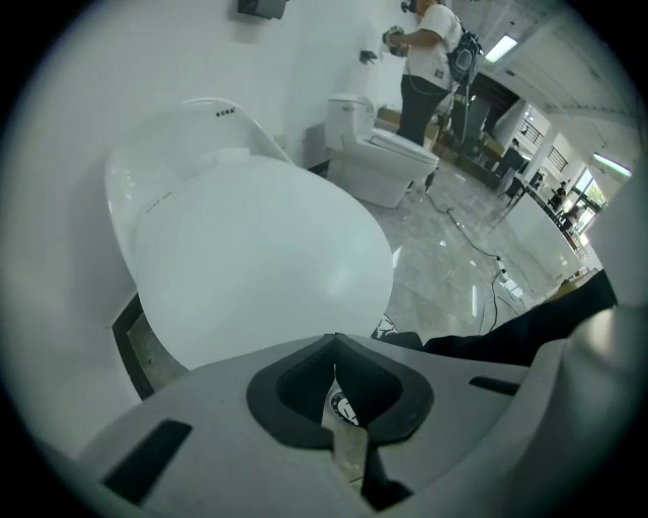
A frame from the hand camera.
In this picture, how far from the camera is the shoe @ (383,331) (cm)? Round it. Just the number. 47
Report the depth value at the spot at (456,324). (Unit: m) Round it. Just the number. 0.59
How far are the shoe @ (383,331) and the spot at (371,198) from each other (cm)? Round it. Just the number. 90
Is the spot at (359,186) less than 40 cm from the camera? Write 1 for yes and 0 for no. 0
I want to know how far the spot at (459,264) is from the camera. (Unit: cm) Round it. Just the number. 82
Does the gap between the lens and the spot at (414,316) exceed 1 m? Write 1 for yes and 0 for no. 0
